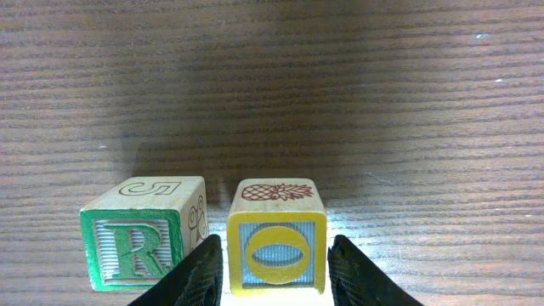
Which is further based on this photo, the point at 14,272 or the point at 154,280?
the point at 14,272

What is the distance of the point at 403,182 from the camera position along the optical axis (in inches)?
4.31

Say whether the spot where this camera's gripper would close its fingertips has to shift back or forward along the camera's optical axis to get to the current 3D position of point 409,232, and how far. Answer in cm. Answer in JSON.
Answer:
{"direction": "forward", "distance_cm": 1.9}

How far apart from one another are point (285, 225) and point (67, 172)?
0.090 metres

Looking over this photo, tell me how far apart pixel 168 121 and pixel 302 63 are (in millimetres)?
54

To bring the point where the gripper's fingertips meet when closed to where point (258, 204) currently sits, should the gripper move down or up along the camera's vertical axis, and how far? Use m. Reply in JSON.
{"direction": "up", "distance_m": 0.018}

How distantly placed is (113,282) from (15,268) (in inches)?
2.79

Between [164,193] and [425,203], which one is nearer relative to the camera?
[164,193]

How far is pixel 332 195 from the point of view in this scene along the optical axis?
0.111 metres

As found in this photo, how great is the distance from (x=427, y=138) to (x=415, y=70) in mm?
26

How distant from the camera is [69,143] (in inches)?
4.15

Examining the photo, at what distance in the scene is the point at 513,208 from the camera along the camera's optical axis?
0.368ft

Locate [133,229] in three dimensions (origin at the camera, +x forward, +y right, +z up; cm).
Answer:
(8.1, -4.1, -2.2)

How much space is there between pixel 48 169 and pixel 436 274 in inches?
6.58

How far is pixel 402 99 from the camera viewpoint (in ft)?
0.334

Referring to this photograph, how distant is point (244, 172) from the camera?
4.26 inches

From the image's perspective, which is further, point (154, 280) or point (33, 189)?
point (33, 189)

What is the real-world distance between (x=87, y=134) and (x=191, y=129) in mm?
40

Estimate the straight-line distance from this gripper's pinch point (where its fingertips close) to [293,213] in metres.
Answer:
0.023

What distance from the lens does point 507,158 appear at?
10.7 centimetres

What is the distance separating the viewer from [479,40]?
9.7 centimetres

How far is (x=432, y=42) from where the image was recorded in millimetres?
97

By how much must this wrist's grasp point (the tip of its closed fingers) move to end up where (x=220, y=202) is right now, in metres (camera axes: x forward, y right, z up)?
(0.016, -0.021, 0.014)

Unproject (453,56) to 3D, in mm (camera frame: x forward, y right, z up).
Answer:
(98, 64, 35)

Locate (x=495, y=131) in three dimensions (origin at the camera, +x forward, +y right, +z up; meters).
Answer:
(0.105, 0.085, 0.008)
